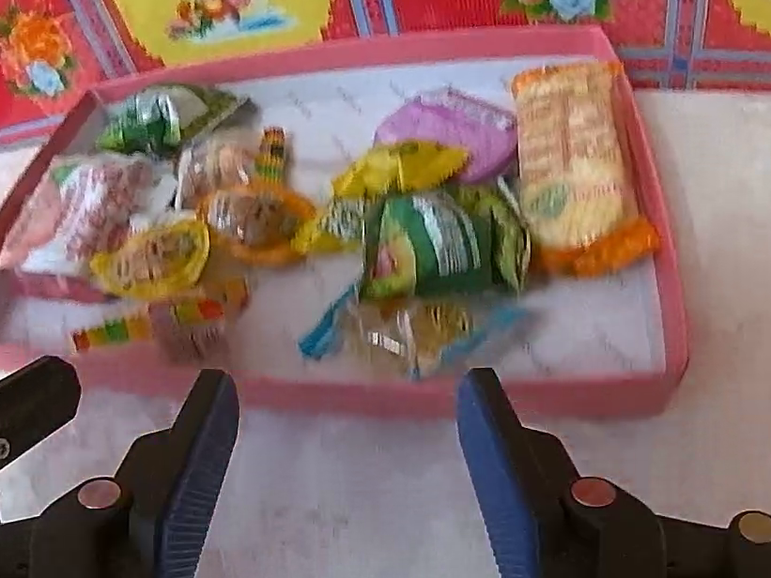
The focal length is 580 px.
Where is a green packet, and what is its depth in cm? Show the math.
Pixel: (159, 118)
Edges: (172, 83), (172, 153)
Size in pixels = 153 − 83 = 70 px
Actual size ≈ 3.4 cm
Distance from the camera = focal length × actual size / size in pixels = 580 × 3.4 / 70 = 28.2 cm
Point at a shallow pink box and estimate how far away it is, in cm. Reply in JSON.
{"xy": [602, 347], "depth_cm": 16.8}
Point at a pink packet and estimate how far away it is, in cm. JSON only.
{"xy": [451, 118], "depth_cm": 23.0}
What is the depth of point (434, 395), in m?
0.149
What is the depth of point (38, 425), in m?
0.128
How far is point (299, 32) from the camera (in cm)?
26.9
